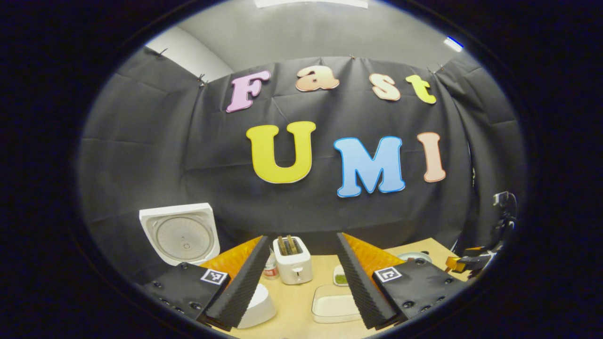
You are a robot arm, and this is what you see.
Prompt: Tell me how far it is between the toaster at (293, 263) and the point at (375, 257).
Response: Looks like 515 mm.

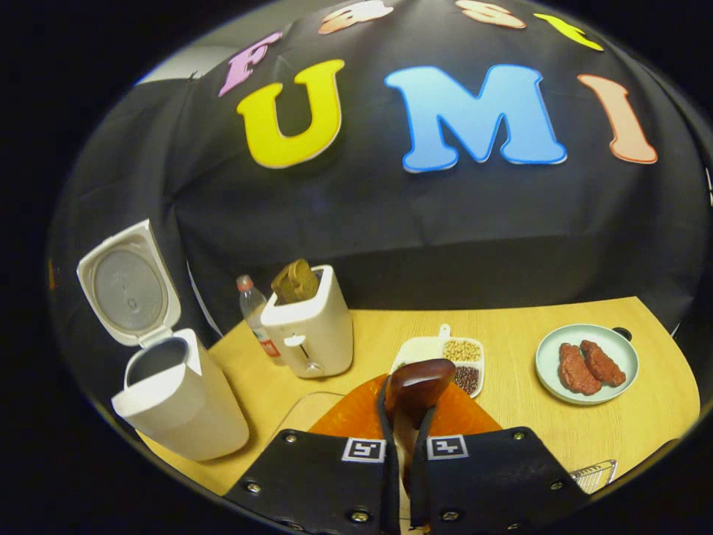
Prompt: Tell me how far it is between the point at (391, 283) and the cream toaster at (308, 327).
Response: Looks like 243 mm.

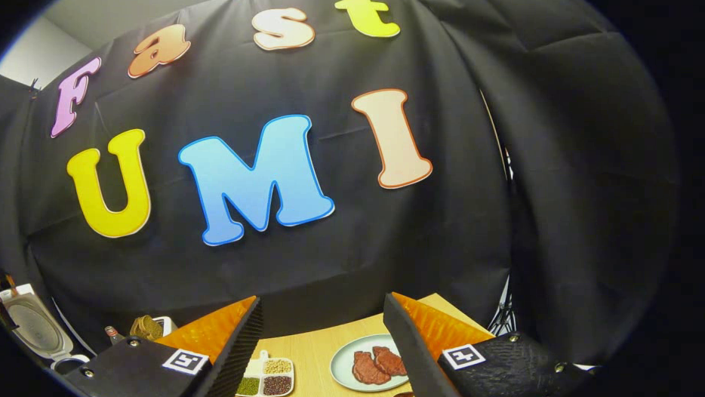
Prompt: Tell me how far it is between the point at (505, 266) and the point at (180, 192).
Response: Looks like 1008 mm.

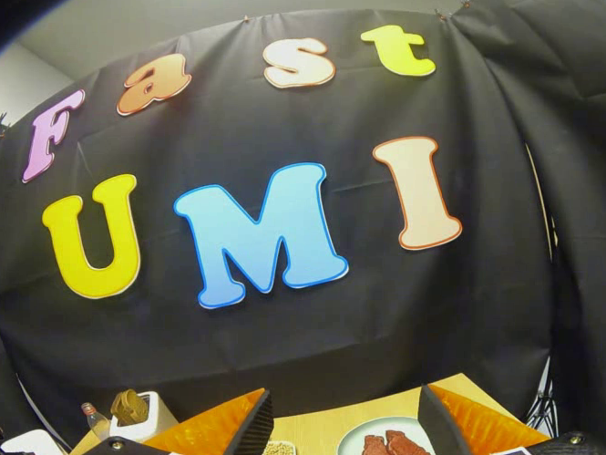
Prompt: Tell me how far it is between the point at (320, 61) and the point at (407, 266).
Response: Looks like 680 mm.

